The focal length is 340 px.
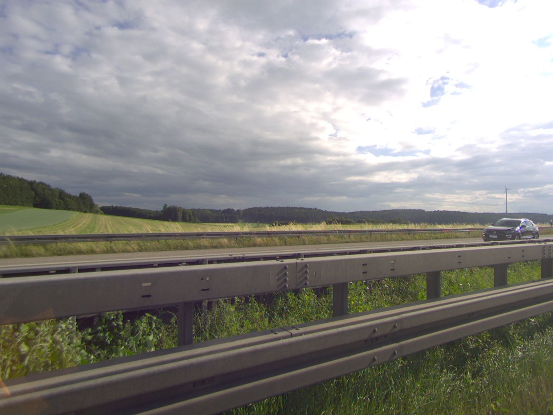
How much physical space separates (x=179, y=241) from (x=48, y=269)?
22.1ft

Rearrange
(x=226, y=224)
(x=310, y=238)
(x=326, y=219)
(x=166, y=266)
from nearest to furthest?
1. (x=166, y=266)
2. (x=226, y=224)
3. (x=310, y=238)
4. (x=326, y=219)

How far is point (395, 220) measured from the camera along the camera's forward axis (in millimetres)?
24746

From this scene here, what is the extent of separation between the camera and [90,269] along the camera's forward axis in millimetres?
9145

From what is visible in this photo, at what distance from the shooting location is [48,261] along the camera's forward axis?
402 inches

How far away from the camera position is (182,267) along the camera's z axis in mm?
9898

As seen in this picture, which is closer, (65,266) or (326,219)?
(65,266)

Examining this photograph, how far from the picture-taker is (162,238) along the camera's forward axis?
15.4 meters

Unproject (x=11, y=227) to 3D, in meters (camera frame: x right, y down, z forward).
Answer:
(-9.99, 0.72, 12.34)

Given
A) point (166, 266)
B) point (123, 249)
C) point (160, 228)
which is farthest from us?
point (160, 228)

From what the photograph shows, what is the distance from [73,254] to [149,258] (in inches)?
125

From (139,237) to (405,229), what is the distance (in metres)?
18.6

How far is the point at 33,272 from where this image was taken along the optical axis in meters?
8.38

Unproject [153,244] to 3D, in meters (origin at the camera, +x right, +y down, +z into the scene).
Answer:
(-5.42, 1.56, 14.77)

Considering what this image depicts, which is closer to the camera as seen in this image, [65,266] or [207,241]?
[65,266]

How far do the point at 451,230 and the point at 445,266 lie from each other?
2744cm

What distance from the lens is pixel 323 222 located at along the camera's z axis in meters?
21.5

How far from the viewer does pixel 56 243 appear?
13.0 metres

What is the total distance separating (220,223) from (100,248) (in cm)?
645

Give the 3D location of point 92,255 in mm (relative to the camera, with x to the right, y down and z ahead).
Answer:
(-6494, 1629, 11677)

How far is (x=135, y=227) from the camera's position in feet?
51.7

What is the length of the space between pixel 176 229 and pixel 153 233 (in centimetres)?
107

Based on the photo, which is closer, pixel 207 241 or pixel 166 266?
pixel 166 266
